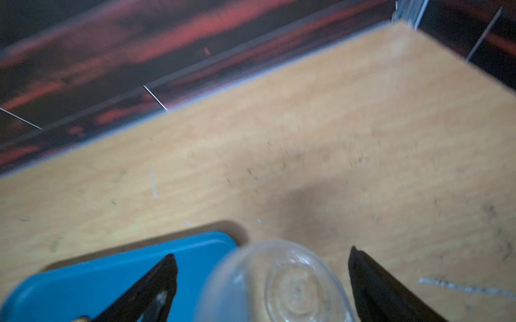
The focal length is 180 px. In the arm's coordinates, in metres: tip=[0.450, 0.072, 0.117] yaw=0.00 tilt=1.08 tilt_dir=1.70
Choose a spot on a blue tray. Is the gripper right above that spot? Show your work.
Blue tray: at (63, 294)
Spot straight below the gripper: (286, 275)
Offset right in the picture ≈ -0.269 m
Offset up in the picture ≈ -0.018 m
Picture right, in the arm's axes = (cos(yaw), sin(yaw)) = (cos(0.00), sin(0.00)) = (1.000, 0.000)
Picture up, in the arm's axes = (-sin(yaw), cos(yaw)) = (0.000, 1.000)
Move = offset right × picture right + offset up × picture up = -0.269 × (1.000, 0.000) + (-0.018) × (0.000, 1.000) = (-0.269, -0.018) m
Goal = tip + move = (0.450, 0.072) + (-0.269, -0.018) = (0.181, 0.054) m
Distance to move = √((-0.269)² + (-0.018)²) = 0.270 m
Lined up (within 0.02 m)? 0.270 ≥ 0.02, so no
